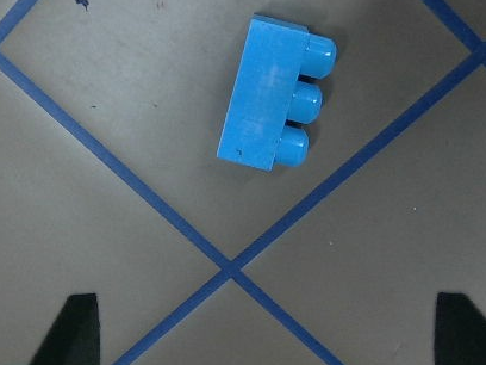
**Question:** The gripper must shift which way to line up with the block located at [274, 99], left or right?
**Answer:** right

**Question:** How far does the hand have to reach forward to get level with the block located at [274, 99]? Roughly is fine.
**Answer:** about 8 inches

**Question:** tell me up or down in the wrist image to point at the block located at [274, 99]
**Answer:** up

